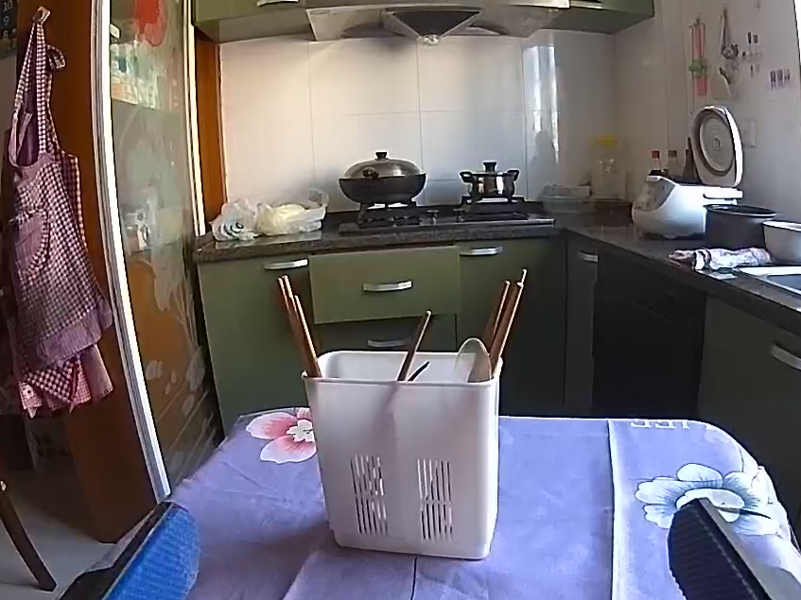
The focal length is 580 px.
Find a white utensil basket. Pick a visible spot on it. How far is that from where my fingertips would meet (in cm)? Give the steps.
Where the fingertips would meet: pixel (431, 511), depth ≈ 12.9 cm
White utensil basket: pixel (408, 458), depth ≈ 42.2 cm
Forward = object depth - fingertip depth = 42.2 - 12.9 = 29.3 cm
Right of the fingertips ≈ -1.5 cm
Down from the fingertips ≈ 4.2 cm
Distance = √(forward² + right² + down²) = √(29.3² + (-1.5)² + 4.2²) = 29.6 cm
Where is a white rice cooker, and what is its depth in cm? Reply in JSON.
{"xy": [665, 206], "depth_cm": 151.1}
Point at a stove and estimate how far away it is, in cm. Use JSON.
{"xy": [428, 214], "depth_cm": 204.9}
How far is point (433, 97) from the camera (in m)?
2.272
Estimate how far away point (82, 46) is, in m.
1.094
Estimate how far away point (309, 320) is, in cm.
192.4
